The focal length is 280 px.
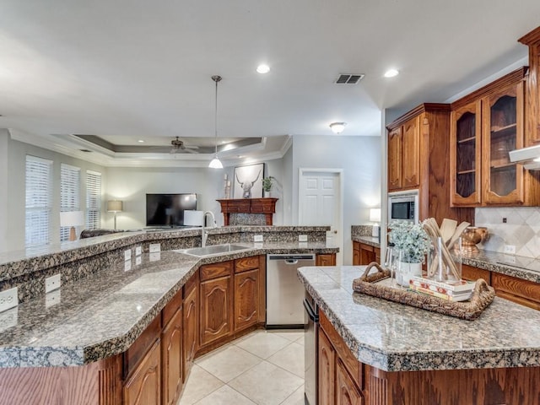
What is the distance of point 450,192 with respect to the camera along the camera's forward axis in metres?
2.99

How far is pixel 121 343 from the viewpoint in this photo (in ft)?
3.04

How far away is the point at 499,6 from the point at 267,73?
1.70 metres

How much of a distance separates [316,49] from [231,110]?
1.67 m

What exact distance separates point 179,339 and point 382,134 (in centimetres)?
337

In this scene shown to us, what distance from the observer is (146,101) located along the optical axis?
3348 millimetres

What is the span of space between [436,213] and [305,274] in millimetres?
1994

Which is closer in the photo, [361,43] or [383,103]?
[361,43]

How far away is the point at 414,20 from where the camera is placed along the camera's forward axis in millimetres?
1896

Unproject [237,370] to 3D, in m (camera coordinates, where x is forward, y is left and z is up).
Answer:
(2.37, 0.27, -1.41)

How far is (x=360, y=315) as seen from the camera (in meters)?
1.07

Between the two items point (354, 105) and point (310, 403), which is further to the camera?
point (354, 105)

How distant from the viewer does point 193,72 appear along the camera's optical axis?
2.60m

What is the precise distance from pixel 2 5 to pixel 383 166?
384cm

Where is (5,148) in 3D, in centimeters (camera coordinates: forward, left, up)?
(449, 421, 85)

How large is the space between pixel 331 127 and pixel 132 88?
2.81 meters

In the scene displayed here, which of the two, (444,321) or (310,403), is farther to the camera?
(310,403)

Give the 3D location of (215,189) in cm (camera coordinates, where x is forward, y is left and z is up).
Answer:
(776, 150, 36)

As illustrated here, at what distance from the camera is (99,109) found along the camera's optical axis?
141 inches

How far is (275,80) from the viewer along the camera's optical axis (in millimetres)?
2791

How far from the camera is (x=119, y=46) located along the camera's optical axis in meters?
2.18

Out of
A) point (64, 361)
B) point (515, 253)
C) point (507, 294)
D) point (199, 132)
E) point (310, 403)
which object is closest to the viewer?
point (64, 361)

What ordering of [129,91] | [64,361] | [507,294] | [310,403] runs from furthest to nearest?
[129,91] > [507,294] > [310,403] > [64,361]
